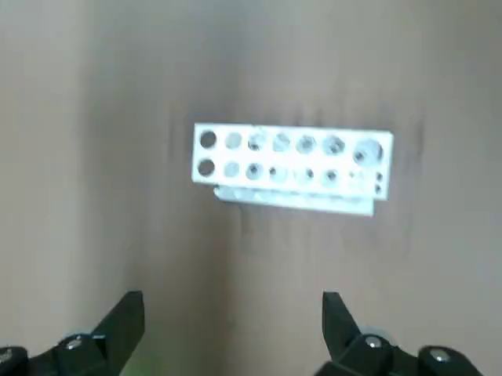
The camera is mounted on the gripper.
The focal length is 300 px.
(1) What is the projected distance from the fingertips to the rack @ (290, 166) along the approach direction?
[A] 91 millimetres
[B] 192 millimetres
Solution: B
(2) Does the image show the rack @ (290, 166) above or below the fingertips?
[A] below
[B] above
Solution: B
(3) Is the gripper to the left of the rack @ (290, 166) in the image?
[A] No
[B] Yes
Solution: B
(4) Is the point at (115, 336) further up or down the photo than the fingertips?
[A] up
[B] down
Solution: B
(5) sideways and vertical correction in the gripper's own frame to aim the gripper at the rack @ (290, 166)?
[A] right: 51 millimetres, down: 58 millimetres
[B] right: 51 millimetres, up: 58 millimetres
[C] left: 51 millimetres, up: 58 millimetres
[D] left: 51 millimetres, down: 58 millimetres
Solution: B
